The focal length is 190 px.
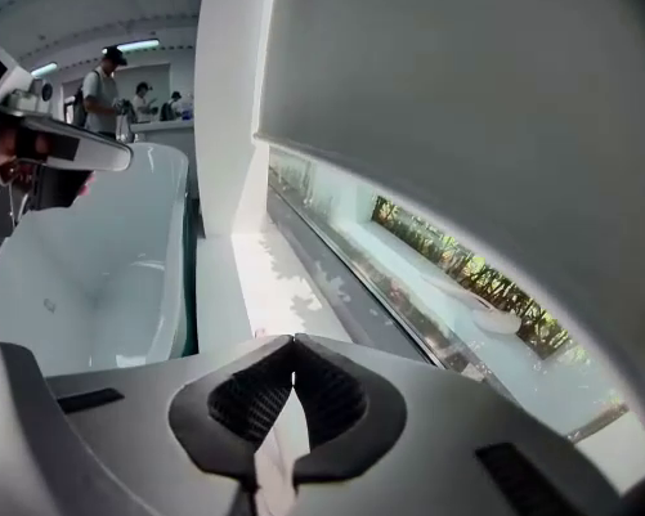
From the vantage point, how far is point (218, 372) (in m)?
0.064

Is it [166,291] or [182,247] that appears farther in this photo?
[182,247]

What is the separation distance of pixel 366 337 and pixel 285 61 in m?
0.515

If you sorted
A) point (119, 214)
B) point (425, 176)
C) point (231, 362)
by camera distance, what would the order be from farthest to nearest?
point (119, 214), point (425, 176), point (231, 362)

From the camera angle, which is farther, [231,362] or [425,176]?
[425,176]

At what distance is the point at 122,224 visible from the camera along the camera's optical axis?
0.584 meters

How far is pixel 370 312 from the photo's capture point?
1.246 ft

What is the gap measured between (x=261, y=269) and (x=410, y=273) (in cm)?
43.9

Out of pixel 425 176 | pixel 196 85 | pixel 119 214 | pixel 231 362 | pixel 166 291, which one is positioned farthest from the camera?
pixel 119 214

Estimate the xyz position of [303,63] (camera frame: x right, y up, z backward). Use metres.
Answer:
(-0.018, 0.278, -0.203)

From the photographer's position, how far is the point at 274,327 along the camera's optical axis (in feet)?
1.185

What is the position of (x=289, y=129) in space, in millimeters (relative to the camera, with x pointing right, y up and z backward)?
(-50, 212, -278)

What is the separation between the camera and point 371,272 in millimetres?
473

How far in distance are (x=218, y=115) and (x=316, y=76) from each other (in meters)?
0.338

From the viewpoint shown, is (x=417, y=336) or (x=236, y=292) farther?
(x=236, y=292)

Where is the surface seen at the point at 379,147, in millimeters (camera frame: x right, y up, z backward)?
(48, 88, -144)

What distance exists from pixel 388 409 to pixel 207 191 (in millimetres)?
590

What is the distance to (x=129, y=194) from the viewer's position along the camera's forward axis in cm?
58.7

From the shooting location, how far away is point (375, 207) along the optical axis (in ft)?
2.725

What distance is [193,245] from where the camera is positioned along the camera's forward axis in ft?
1.666

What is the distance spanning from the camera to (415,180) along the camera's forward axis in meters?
0.124

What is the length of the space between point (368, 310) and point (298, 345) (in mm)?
306
